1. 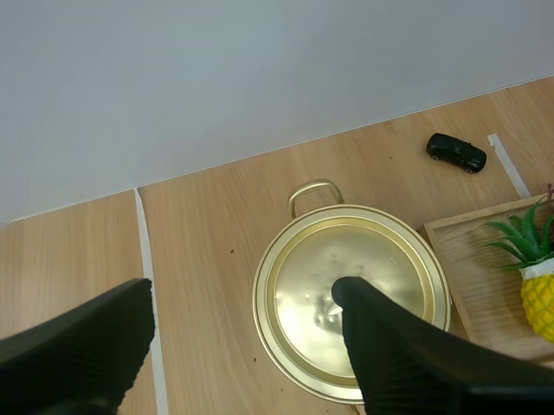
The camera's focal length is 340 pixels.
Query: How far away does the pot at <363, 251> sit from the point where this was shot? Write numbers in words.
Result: Thirty-one centimetres
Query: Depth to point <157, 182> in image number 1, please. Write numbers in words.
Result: Forty-five centimetres
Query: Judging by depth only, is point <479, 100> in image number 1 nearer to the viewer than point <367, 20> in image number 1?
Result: No
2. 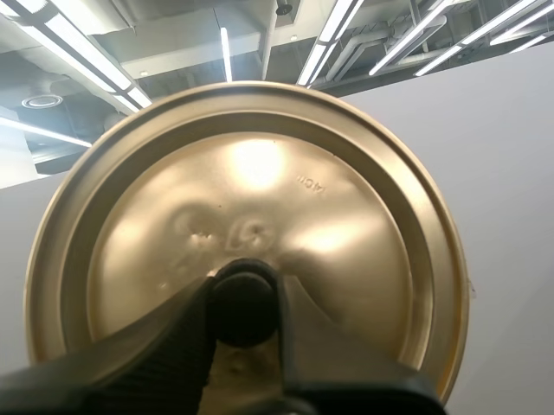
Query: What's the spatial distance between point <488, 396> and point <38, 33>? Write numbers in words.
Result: Two hundred forty-four centimetres
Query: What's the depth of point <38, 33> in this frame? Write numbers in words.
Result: One hundred eighty-two centimetres
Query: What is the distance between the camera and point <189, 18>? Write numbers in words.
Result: Two hundred sixty-two centimetres
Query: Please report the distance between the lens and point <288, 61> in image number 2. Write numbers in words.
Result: Three hundred seventy-nine centimetres
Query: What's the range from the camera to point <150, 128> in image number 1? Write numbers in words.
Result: Thirty-four centimetres
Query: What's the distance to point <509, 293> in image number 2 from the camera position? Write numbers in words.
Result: Fifty-two centimetres
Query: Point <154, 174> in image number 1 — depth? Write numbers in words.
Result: Forty-three centimetres
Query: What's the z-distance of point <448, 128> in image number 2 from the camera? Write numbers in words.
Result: Fifty centimetres
